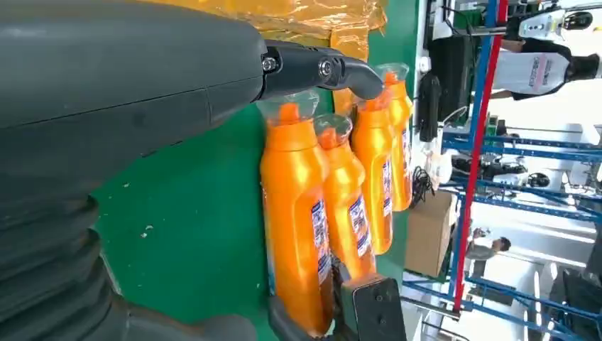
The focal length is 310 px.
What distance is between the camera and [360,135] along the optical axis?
17.45 inches

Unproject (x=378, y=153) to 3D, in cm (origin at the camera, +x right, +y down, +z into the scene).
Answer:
(10.5, -2.7, 44.3)

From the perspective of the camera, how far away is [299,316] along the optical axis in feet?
1.11

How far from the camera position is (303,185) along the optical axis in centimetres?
30.0

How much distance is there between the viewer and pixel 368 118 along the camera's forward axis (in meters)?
0.43

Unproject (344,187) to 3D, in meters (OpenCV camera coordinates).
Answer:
(0.047, 0.019, 0.375)

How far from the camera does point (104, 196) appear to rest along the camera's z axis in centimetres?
19.9

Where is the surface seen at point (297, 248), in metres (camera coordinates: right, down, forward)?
(-0.010, 0.080, 0.319)

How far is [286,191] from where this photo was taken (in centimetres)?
30.2

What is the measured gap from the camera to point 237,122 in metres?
0.30

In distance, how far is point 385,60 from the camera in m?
0.61

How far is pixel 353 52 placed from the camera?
0.46 m
